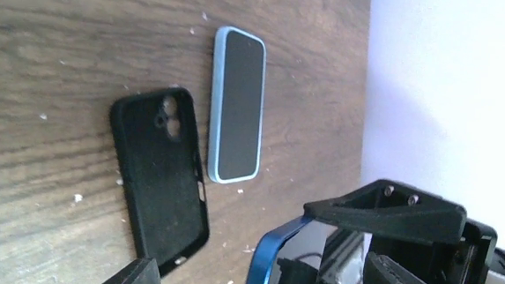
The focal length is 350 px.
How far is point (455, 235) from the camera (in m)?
0.177
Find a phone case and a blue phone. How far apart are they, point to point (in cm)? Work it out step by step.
Phone case: at (159, 157), depth ≈ 27.8 cm
Blue phone: at (239, 63), depth ≈ 34.3 cm
Difference across the image ≈ 11.0 cm
Depth difference = 34.3 - 27.8 = 6.5 cm
Straight-line distance = √(difference across the image² + depth difference²) = √(11.0² + 6.5²) = 12.8 cm
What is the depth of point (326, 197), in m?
0.624
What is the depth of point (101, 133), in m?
0.238
